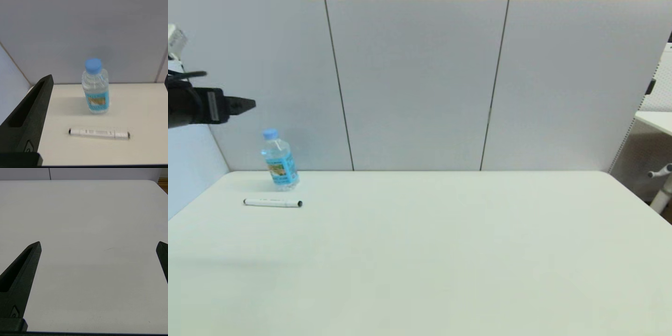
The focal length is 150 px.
* **more distant: pixel [77, 41] or pixel [14, 80]:** Pixel [14, 80]
* **pixel [126, 137] z-depth:** 36.2 cm
* **estimated depth of the thin white marker pen at [99, 133]:** 37.8 cm
* **pixel [45, 81]/pixel [76, 8] farther from lens:** Pixel [76, 8]
* **pixel [7, 85] distance from lens:** 42.2 cm
* **pixel [61, 47] distance from viewpoint:** 38.4 cm
